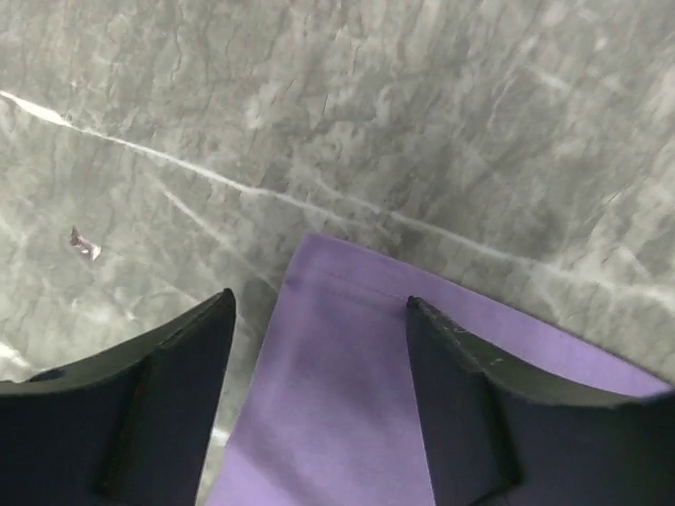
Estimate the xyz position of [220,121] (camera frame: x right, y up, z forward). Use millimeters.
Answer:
(-44, 51, 158)

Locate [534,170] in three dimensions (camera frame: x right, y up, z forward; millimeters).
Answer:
(71, 31, 147)

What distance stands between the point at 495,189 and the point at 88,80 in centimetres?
16.3

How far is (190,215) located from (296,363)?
0.071 meters

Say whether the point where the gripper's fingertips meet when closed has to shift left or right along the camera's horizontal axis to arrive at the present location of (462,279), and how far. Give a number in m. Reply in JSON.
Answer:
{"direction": "right", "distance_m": 0.053}

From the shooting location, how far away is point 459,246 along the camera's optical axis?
5.97 inches

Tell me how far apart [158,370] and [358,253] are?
0.086 meters

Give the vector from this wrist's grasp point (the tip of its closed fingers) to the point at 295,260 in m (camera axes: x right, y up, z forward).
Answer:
(-0.009, 0.016, 0.009)

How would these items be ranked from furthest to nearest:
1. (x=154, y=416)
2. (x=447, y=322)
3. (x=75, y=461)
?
1. (x=447, y=322)
2. (x=154, y=416)
3. (x=75, y=461)

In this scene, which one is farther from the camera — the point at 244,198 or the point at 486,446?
the point at 244,198

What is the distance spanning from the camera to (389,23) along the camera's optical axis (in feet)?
0.491

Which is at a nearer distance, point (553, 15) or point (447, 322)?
point (447, 322)

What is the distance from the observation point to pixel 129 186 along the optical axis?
0.163 metres

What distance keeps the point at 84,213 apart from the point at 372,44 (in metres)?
0.131

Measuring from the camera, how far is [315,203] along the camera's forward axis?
156 millimetres

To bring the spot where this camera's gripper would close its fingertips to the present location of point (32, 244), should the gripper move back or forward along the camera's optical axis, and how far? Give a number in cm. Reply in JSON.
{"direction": "forward", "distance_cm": 2.0}

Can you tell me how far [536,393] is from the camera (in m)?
0.067

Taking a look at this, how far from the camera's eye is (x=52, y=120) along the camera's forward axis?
0.165 meters

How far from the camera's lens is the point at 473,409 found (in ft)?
0.253

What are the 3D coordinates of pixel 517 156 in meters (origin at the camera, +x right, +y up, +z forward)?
(0.065, 0.036, 0.148)

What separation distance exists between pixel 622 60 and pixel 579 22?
0.066ft

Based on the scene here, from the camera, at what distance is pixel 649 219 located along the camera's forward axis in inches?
5.68

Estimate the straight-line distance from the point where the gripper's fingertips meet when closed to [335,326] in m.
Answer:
0.014

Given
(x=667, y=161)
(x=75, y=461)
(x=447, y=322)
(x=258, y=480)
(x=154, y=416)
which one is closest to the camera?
(x=75, y=461)

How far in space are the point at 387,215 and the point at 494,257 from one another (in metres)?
0.042

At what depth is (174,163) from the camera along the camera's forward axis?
0.528 feet

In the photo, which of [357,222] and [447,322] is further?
[357,222]
